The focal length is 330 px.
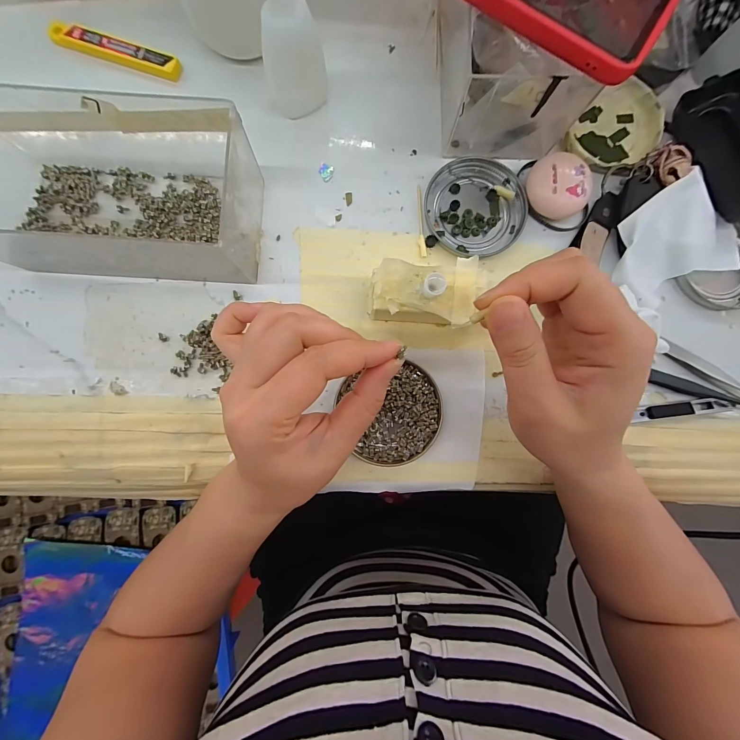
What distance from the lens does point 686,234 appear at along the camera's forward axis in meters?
0.257

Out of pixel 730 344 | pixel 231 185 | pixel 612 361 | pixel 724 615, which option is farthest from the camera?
pixel 730 344

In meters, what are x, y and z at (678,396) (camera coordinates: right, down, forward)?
(0.242, 0.021, 0.259)

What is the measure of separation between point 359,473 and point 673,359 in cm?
26.0

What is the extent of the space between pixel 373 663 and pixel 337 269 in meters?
0.255

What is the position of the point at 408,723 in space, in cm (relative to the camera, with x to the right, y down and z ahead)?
(1.9, 17.2, 16.1)

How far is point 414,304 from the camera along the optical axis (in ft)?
0.736

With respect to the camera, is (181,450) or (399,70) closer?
(181,450)

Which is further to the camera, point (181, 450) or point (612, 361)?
point (181, 450)

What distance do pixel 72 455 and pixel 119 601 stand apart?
12.4cm

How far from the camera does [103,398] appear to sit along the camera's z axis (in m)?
0.248

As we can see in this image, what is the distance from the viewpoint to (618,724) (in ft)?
0.520

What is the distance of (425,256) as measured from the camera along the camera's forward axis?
0.261 meters

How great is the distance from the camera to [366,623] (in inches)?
8.19

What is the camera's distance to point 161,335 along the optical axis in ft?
0.821

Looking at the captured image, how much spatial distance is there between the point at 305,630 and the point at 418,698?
7.5cm

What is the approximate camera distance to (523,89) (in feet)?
0.684

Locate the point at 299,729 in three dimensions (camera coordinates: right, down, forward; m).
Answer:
(-0.034, 0.174, 0.160)

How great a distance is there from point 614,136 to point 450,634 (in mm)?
393

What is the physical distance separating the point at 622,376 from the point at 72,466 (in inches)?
13.54

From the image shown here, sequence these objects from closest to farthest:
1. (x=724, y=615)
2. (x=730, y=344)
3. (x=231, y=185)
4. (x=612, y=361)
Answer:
1. (x=612, y=361)
2. (x=231, y=185)
3. (x=724, y=615)
4. (x=730, y=344)

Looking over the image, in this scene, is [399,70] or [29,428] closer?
[29,428]

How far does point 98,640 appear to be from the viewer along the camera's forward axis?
25.0 centimetres
